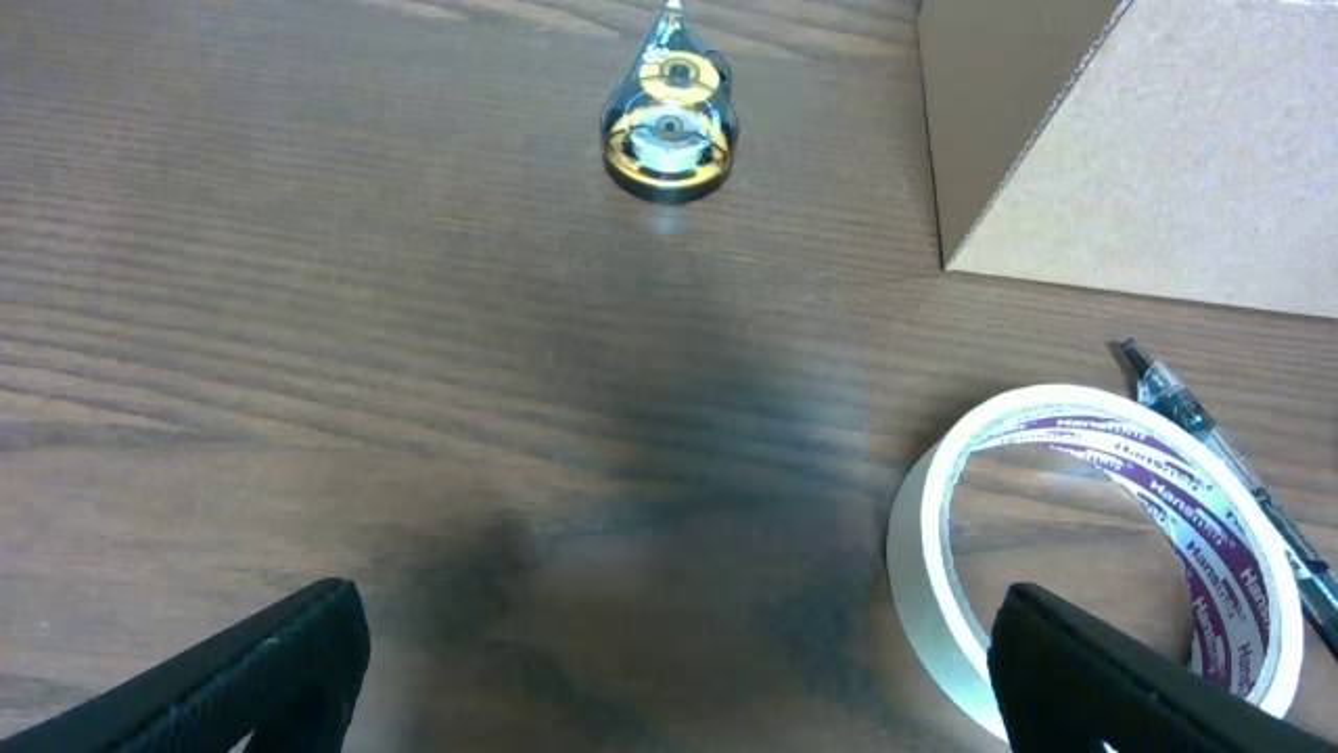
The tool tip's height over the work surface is 7.8 centimeters.
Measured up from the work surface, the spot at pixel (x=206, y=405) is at 0.0 centimeters.
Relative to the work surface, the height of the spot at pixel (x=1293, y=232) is 3.7 centimeters.
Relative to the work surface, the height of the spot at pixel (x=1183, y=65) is 8.5 centimeters.
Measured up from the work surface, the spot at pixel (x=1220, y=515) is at 2.1 centimeters.
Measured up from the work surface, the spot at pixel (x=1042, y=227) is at 2.6 centimeters.
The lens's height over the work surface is 17.8 centimeters.
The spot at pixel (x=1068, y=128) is 6.2 centimeters above the work surface.
